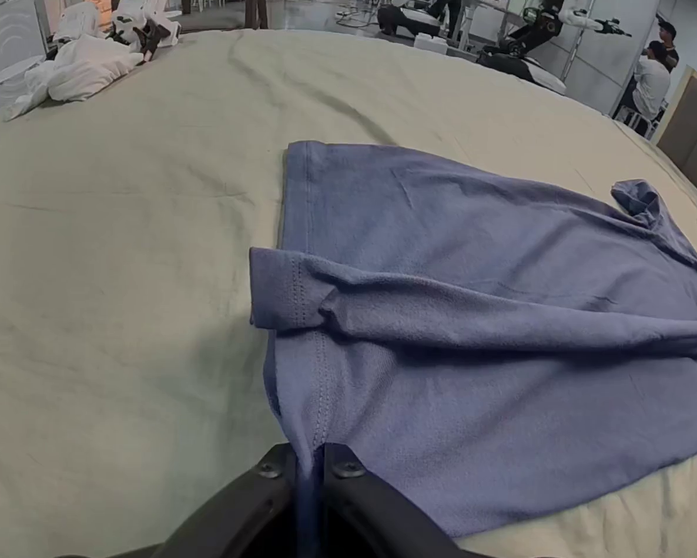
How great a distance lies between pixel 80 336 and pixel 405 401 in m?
0.184

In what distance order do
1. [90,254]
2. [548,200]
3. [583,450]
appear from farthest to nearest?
[548,200] → [90,254] → [583,450]

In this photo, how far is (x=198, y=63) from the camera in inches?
18.41

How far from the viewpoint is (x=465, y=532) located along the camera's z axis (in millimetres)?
121

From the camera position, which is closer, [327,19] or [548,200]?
[548,200]

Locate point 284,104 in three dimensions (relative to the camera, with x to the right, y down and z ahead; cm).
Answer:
(-7.1, -20.8, 35.8)

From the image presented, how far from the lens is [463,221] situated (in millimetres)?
245

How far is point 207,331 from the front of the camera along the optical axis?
166mm

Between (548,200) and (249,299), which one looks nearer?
(249,299)

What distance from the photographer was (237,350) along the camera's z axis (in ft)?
0.535

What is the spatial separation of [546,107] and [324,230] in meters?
0.719

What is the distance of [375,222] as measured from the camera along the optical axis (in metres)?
0.228

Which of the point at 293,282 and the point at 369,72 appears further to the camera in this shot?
the point at 369,72

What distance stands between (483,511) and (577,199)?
1.049 feet

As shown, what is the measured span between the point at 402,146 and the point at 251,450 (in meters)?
0.304

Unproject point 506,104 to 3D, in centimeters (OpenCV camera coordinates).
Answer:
(30.2, -32.7, 53.2)

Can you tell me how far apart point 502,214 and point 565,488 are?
0.686ft

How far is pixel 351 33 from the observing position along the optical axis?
310.1 cm

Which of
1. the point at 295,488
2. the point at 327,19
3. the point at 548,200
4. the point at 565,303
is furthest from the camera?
the point at 327,19

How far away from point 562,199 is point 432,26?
3817mm

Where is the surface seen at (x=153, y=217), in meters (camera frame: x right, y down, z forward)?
(-0.141, -0.047, 0.214)

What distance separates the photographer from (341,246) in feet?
0.687

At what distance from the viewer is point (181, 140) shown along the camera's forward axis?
286mm
